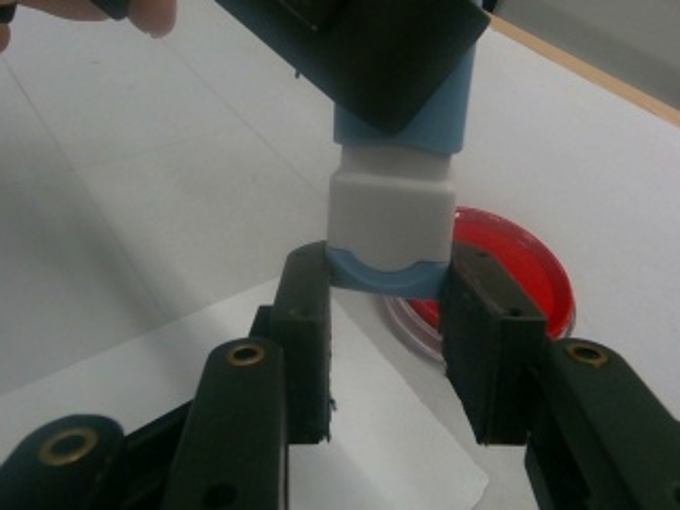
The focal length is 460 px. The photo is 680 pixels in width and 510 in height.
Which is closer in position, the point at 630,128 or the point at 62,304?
the point at 62,304

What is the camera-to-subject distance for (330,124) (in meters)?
0.27

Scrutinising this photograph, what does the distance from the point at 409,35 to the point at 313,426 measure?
0.07 metres

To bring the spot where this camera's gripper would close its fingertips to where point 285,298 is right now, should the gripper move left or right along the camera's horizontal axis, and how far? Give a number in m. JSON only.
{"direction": "left", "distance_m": 0.020}

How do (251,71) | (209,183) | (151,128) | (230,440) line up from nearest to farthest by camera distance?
(230,440) < (209,183) < (151,128) < (251,71)

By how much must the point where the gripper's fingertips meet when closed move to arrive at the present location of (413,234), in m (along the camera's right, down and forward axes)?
(0.005, -0.010, -0.019)

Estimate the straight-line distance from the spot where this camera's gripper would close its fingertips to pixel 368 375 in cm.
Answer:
6.2

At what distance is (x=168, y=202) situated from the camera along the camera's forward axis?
205mm

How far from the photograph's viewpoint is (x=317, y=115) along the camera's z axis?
0.901 ft

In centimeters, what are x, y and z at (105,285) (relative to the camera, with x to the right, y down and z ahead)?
(-8.7, 1.1, 17.1)

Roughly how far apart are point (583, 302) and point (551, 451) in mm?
157

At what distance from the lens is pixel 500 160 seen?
27.5 cm

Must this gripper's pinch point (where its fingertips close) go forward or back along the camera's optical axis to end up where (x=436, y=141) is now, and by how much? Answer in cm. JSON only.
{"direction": "back", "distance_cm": 2.5}

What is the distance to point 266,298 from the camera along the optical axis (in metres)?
0.18

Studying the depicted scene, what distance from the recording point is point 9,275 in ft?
0.55

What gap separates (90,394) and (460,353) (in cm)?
11.7

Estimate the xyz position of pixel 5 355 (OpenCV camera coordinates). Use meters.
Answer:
(-0.107, 0.032, 0.148)

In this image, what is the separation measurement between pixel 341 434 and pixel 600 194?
0.706ft

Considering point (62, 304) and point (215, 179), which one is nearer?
point (62, 304)

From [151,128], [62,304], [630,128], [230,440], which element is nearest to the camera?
[230,440]

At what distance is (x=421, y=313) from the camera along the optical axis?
17.2 centimetres

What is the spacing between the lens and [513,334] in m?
0.07

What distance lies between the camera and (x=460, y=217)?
0.21m

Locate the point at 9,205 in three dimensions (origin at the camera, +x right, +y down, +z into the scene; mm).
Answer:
(-136, -21, 190)

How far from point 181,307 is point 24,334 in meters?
0.05

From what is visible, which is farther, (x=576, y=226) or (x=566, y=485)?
(x=576, y=226)

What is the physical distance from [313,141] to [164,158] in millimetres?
79
